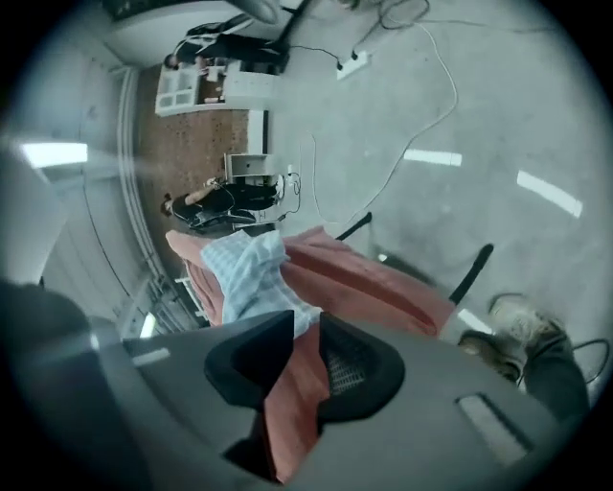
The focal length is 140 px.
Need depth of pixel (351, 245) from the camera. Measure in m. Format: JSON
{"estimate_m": 0.81}

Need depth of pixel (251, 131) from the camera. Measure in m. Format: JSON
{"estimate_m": 2.10}

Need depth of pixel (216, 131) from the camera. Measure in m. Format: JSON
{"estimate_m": 1.87}

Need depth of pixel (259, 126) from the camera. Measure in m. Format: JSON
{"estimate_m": 2.10}

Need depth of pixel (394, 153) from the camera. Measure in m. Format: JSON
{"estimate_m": 0.47}

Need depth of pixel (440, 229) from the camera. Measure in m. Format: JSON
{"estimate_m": 0.39}

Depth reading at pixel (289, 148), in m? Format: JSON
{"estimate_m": 1.40}

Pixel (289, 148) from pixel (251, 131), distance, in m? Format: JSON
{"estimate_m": 1.42}

